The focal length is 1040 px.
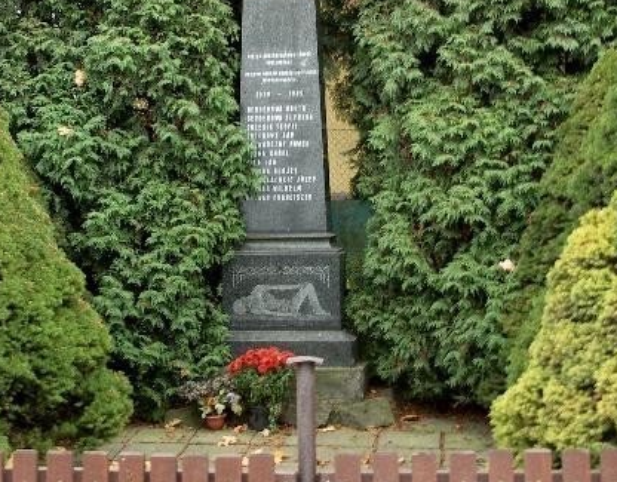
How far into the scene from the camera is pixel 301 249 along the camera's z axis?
818cm

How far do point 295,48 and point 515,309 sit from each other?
2913 mm

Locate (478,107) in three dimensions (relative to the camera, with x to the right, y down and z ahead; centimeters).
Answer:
(127, -100, 776)

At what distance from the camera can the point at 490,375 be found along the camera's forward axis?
7.51m

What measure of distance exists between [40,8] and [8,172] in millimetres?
2289

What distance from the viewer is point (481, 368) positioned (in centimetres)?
756

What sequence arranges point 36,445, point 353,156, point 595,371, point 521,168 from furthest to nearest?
point 353,156 > point 521,168 > point 36,445 > point 595,371

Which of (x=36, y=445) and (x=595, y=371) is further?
(x=36, y=445)

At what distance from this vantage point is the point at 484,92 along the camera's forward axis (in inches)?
307

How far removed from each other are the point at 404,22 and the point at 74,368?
3576 millimetres

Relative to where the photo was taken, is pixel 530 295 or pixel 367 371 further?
pixel 367 371

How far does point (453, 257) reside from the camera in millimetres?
7873

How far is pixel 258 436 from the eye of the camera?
737 cm

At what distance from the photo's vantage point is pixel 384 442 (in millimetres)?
7171

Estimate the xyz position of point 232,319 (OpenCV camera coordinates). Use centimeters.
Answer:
(-61, 62, 822)

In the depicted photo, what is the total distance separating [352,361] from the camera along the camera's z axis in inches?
316

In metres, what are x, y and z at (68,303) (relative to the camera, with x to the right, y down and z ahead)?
(-1.54, 0.40, 6.62)

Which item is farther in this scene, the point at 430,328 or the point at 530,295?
the point at 430,328

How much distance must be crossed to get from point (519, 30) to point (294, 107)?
6.03 ft

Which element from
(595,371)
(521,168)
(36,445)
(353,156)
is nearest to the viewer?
(595,371)

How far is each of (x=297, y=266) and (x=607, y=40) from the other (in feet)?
9.48

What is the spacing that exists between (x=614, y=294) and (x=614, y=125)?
1.39m

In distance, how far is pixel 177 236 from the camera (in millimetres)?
7951
